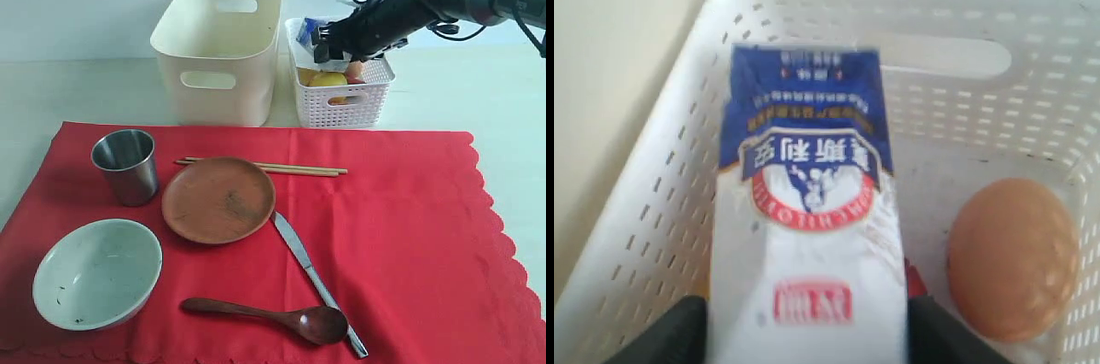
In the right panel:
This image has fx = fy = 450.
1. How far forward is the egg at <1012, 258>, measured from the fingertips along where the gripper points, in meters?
About 0.030m, forward only.
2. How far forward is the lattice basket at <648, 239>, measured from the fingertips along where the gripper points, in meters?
About 0.035m, forward only.
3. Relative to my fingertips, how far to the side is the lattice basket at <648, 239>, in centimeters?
My estimate is 5.2cm to the left.
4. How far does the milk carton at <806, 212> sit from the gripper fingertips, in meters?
About 0.035m.
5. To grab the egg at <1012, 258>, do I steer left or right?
Right, I think.
